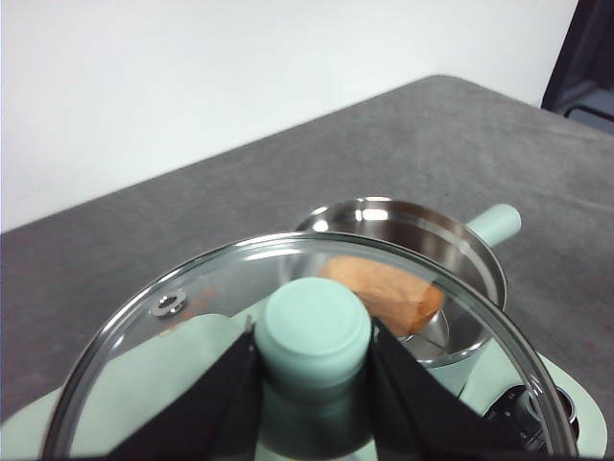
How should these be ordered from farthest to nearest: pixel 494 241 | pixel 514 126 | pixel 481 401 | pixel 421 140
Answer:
pixel 514 126 → pixel 421 140 → pixel 494 241 → pixel 481 401

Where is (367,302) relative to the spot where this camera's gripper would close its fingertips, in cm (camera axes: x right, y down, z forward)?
(2.2, 0.1, 6.2)

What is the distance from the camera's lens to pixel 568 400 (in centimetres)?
31.0

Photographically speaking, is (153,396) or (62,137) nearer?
(153,396)

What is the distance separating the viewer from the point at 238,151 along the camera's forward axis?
2.224 ft

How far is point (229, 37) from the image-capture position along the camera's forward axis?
589 millimetres

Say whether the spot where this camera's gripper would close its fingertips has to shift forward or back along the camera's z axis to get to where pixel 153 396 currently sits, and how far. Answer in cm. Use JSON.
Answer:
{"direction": "forward", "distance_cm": 2.7}

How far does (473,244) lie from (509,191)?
326 mm

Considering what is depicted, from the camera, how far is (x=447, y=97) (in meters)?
0.849

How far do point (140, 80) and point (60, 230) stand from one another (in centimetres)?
20.8

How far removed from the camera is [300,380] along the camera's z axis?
101 mm

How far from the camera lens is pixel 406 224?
36.8cm

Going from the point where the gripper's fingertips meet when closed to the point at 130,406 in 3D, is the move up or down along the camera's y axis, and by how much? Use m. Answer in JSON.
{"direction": "down", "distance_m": 0.029}

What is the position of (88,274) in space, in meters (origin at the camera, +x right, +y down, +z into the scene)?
(-0.246, 0.047, 0.479)

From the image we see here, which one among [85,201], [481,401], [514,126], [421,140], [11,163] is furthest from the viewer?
[514,126]

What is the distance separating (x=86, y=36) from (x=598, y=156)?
74.3cm

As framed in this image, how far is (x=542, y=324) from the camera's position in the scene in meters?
0.449

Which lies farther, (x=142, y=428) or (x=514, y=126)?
(x=514, y=126)

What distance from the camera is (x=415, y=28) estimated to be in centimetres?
81.8

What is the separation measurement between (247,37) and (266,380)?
1.931 ft

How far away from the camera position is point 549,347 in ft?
1.404

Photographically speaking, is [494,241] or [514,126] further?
[514,126]

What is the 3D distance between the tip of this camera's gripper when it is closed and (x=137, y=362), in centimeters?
7.3

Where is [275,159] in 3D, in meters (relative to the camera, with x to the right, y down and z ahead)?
(-0.058, -0.108, 0.662)

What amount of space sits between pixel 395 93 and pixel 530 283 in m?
0.496

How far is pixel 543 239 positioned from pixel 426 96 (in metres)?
0.413

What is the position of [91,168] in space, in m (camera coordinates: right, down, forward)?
(-0.285, -0.080, 0.561)
